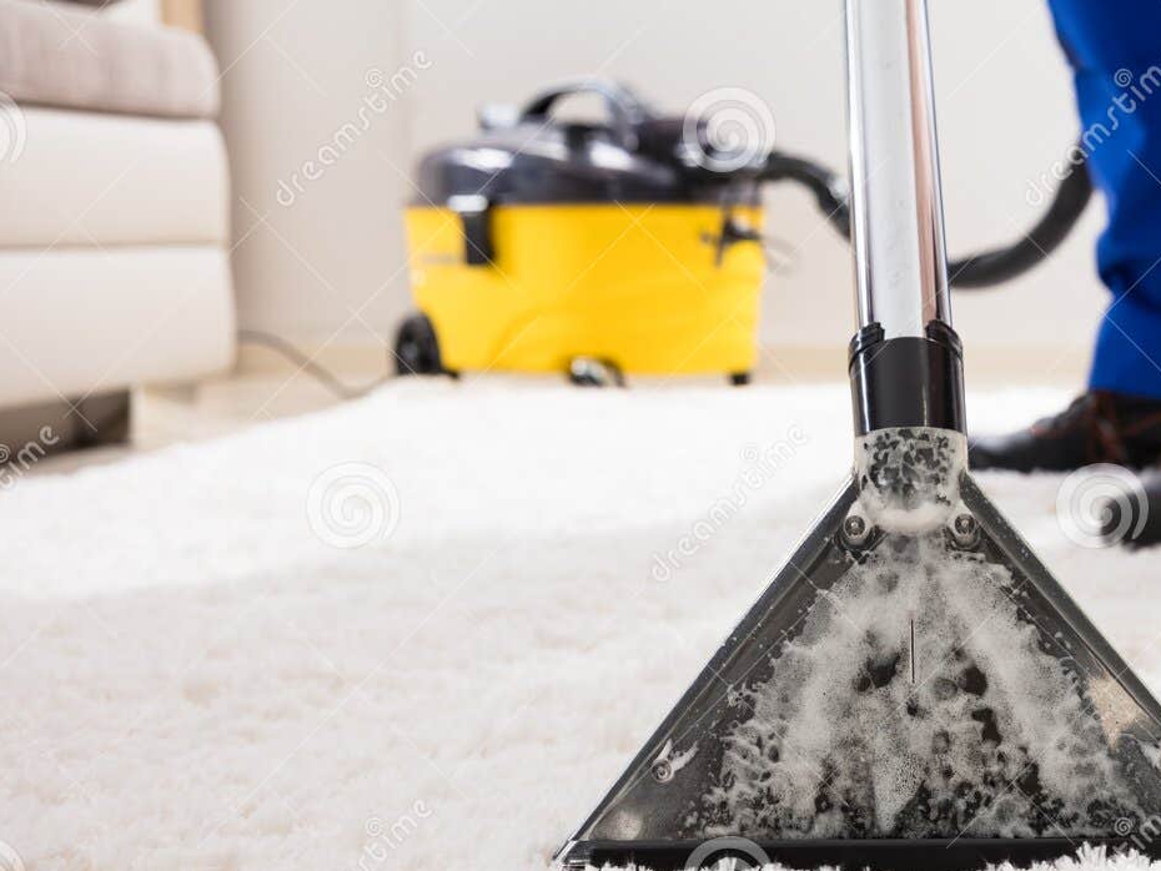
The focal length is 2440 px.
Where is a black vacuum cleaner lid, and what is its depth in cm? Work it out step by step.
Pixel: (577, 156)
Edge pixels: (426, 156), (753, 176)
Span in the image = sqrt((753 - 426)^2 + (176 - 156)^2) = 328 px
Physical span ≈ 37.2 cm
Distance from the camera = focal length * physical span / span in the image = 2440 * 37.2 / 328 = 276.7 cm
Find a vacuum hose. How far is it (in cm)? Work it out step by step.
Pixel: (959, 266)
Edge pixels: (763, 175), (1066, 238)
Span in the image = sqrt((1066 - 763)^2 + (238 - 175)^2) = 309 px
Physical span ≈ 28.4 cm
Distance from the camera = focal length * physical span / span in the image = 2440 * 28.4 / 309 = 224.3 cm
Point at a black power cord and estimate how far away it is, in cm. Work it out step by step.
Pixel: (303, 364)
Edge pixels: (240, 330), (366, 394)
Span in the image = sqrt((366 - 240)^2 + (394 - 330)^2) = 141 px
Physical span ≈ 17.2 cm
Distance from the camera = focal length * physical span / span in the image = 2440 * 17.2 / 141 = 297.6 cm
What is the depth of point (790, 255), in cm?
316.2
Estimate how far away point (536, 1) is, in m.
3.132
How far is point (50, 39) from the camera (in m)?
2.201
